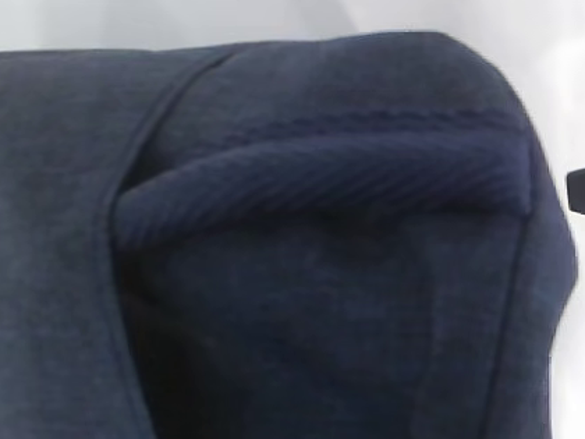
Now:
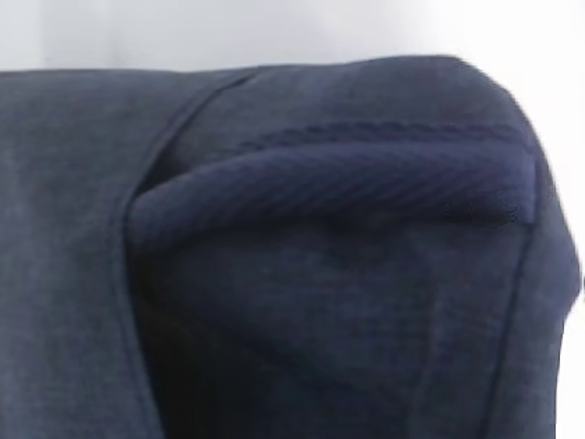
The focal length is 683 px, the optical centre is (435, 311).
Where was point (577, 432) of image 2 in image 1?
out of view
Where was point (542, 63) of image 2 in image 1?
out of view
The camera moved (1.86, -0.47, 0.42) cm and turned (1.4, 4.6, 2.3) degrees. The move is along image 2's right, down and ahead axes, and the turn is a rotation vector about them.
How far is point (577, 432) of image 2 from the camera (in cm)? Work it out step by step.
Match in image 1: out of view, so can't triangulate
Depth ~ 51.6 cm
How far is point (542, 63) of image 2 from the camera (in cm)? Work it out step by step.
Match in image 1: out of view, so can't triangulate
Depth ~ 51.3 cm
